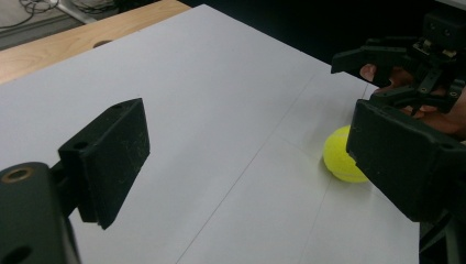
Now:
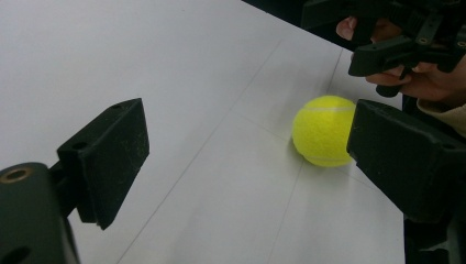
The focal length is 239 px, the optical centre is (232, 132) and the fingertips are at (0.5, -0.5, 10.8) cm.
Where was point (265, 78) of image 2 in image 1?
[300, 108]
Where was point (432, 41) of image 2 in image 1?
[431, 90]
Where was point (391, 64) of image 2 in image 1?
[400, 105]
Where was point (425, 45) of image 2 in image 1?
[425, 93]
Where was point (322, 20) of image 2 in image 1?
[347, 67]
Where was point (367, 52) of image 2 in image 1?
[379, 97]
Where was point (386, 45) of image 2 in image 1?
[394, 92]
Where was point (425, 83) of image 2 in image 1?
[438, 117]
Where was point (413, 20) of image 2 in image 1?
[420, 71]
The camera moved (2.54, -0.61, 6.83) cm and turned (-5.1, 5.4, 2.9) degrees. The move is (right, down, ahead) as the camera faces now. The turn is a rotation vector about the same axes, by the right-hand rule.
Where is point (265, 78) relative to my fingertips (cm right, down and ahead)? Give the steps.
Same point in image 1: (300, 108)
Lens distortion: small
With the camera's turn undone = (300, 108) rotated by (5.1, -5.4, -2.9) degrees = (275, 84)
Disparity in x = 275 - 265 = 10 px
Pixels from centre = 275 - 232 = 43 px
Depth = (focal length × move right - pixels from centre × move ahead) / disparity = (239 × 2.54 - 43 × 6.83) / 10 = (607.06 - 293.69) / 10 = 313.37 / 10 = 31.3 cm
Right of the camera = (x - centre x) × depth / focal length = (265 - 232) × 31.3 / 239 = 4.3 cm
Down from the camera = (y - centre y) × depth / focal length = (78 - 132) × 31.3 / 239 = -7.1 cm
From the fingertips = (right, down, depth) - fingertips = (4.3, -7.1, 31.3) - (0.5, -0.5, 10.8) = (3.8, -6.6, 20.5) cm
Between the fingers? no
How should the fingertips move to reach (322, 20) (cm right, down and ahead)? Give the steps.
Same point in image 1: (347, 67)
Lens distortion: small
With the camera's turn undone = (347, 67) rotated by (5.1, -5.4, -2.9) degrees = (319, 41)
Disparity in y = 41 - 20 = 21 px
Pixels from centre = 41 - 132 = -91 px
Depth = (focal length × move down - pixels from centre × move ahead) / disparity = (239 × (-0.61) - (-91) × 6.83) / 21 = (-145.79 - (-621.53)) / 21 = 475.74 / 21 = 22.7 cm
Right of the camera = (x - centre x) × depth / focal length = (322 - 232) × 22.7 / 239 = 8.5 cm
Down from the camera = (y - centre y) × depth / focal length = (20 - 132) × 22.7 / 239 = -10.6 cm
From the fingertips = (right, down, depth) - fingertips = (8.5, -10.6, 22.7) - (0.5, -0.5, 10.8) = (8.0, -10.1, 11.9) cm
Between the fingers? no
